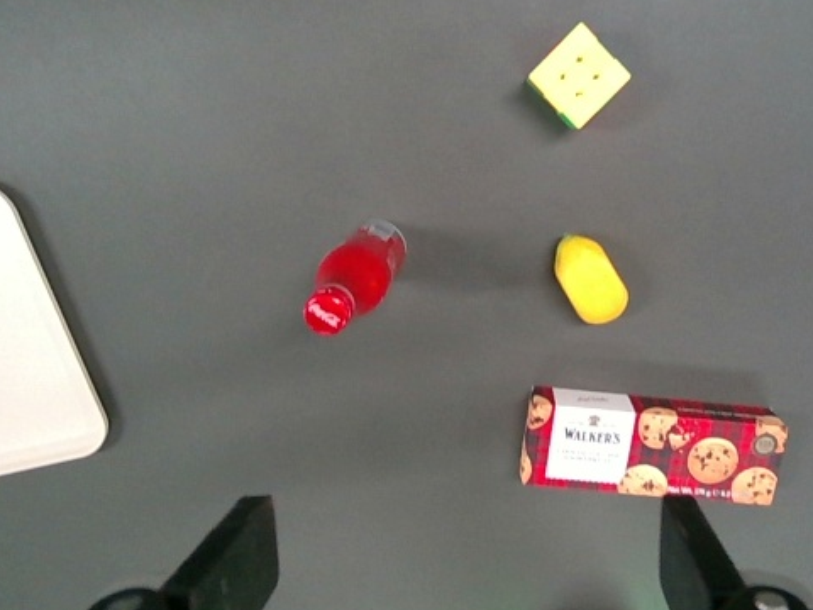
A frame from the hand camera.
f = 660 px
**To line up the gripper with the lemon, which way, left or right, should the gripper be moved in the camera's view?**
right

**For a vector drawn from the lemon to the bottle at (353, 278) in image coordinates, does its horizontal component point left or right?**
left

